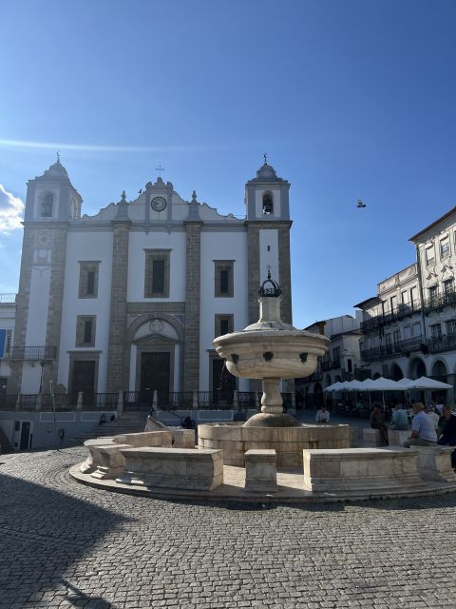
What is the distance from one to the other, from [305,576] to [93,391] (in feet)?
81.9

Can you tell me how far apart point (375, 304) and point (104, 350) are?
24.1 meters

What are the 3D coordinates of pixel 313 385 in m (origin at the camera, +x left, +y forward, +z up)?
(-10.07, 55.88, -9.62)

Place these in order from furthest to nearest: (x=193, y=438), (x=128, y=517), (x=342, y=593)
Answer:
(x=193, y=438), (x=128, y=517), (x=342, y=593)

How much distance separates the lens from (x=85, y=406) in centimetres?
2531

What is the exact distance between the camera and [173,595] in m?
3.48

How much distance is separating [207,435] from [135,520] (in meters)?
3.97

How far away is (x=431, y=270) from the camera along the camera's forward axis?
31016mm

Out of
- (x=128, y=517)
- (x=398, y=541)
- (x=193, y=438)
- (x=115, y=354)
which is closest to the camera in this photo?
(x=398, y=541)

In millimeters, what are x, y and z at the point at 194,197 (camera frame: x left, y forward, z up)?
(2173, 30406, 6887)

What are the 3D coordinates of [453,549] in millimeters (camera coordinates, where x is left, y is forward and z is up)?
(-2098, 4387, -2274)

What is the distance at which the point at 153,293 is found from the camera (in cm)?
2881

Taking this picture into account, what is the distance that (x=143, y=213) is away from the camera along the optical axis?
1179 inches

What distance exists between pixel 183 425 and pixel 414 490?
13.7m

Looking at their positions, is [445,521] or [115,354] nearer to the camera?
[445,521]

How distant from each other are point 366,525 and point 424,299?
2904cm

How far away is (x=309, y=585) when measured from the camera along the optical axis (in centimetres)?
362

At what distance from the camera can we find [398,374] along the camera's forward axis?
35.4m

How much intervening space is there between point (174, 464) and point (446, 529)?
12.1 feet

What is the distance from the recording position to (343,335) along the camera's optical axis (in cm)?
4600

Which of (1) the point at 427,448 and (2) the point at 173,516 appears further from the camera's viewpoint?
(1) the point at 427,448

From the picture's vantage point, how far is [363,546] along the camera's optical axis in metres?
4.46

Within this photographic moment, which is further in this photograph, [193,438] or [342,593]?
[193,438]
